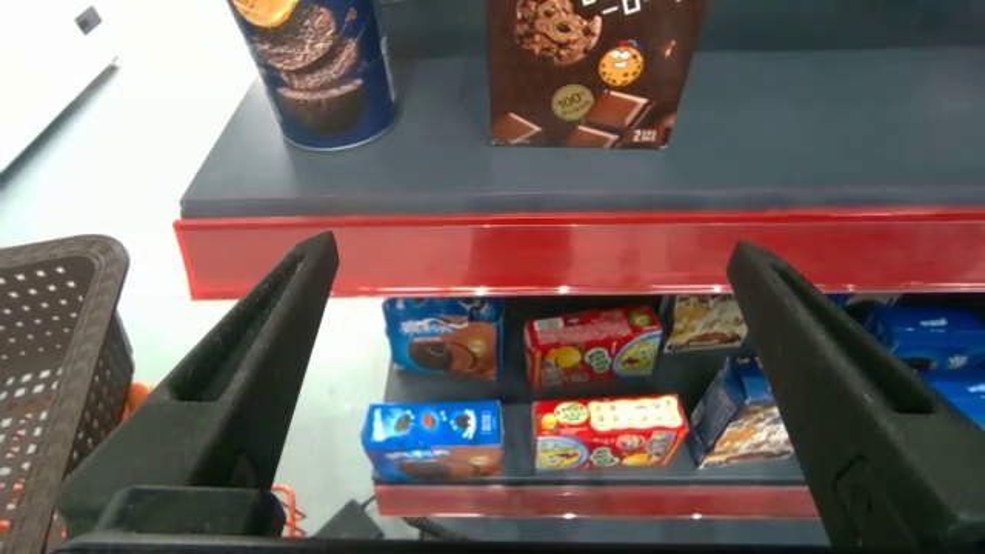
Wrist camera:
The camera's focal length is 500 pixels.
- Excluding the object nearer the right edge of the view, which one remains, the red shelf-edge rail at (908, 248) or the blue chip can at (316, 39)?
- The blue chip can
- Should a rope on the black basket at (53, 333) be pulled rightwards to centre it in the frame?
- Yes
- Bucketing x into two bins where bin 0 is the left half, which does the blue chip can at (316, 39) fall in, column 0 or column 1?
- Column 0
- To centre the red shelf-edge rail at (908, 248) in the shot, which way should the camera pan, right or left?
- Right
